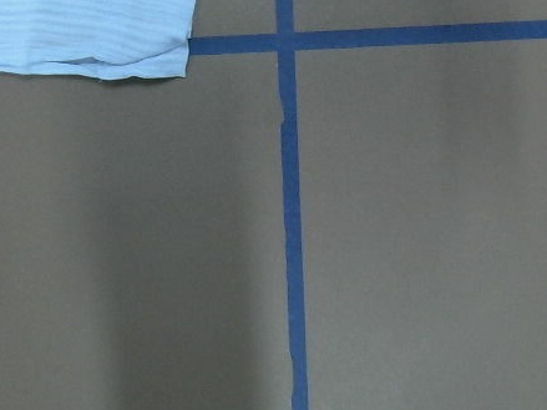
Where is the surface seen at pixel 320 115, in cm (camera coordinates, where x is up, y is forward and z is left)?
(5.1, 33.2, -2.7)

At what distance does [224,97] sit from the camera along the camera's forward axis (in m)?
0.339

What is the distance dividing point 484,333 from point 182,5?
255mm

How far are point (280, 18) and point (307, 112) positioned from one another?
0.181 ft

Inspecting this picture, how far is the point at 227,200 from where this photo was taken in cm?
34.1

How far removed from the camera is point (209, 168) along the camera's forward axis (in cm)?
34.1

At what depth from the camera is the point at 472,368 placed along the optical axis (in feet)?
1.069

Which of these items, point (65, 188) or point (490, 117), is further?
point (65, 188)

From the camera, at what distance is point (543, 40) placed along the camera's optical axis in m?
0.314

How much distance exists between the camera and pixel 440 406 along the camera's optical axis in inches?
12.95

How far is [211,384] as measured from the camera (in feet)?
1.135

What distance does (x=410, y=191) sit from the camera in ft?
1.072

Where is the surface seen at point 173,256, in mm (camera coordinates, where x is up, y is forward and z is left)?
(-30, 346, 59)

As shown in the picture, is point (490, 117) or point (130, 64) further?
point (130, 64)

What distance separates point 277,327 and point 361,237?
0.240 ft

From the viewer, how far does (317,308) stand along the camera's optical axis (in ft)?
1.103

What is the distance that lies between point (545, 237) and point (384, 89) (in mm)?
125

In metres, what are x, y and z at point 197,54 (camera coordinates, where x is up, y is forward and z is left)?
(0.086, 0.340, 0.043)

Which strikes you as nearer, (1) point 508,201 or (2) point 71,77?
(1) point 508,201

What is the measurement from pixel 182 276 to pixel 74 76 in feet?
0.434

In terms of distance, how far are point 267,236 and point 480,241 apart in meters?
0.123
